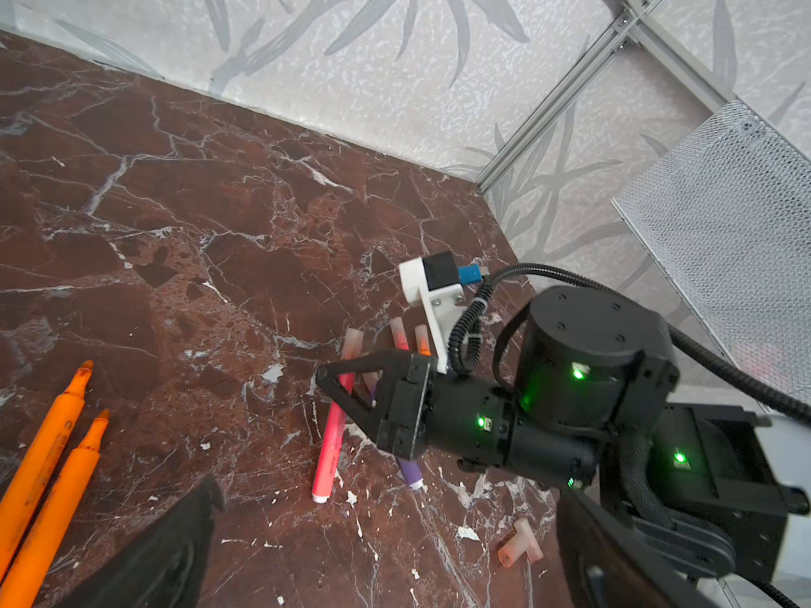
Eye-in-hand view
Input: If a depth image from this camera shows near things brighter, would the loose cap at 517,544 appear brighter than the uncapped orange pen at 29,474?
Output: no
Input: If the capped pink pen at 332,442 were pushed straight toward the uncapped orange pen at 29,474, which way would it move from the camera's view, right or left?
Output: left
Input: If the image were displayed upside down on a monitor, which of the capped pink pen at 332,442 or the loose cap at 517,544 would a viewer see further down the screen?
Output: the capped pink pen
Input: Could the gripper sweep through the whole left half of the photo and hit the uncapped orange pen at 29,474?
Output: yes
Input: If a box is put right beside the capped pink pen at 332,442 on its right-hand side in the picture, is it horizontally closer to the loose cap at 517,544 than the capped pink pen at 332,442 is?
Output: yes
